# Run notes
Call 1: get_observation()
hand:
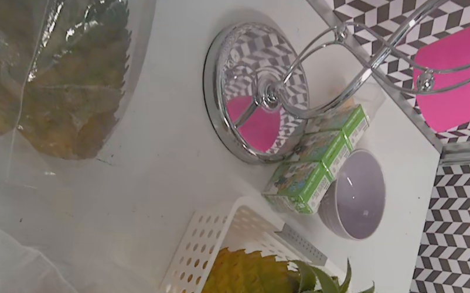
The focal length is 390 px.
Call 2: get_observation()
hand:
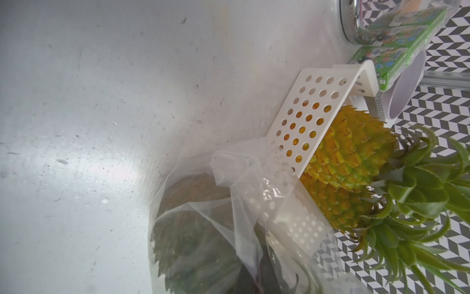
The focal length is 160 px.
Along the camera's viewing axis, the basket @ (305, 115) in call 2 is 199 millimeters out.
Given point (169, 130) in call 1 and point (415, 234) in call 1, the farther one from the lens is point (415, 234) in call 1.
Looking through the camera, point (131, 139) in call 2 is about 147 millimeters away.
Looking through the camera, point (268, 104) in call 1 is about 491 millimeters away.
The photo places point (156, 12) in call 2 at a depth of 123 millimeters.
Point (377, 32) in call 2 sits 260 millimeters from the camera.
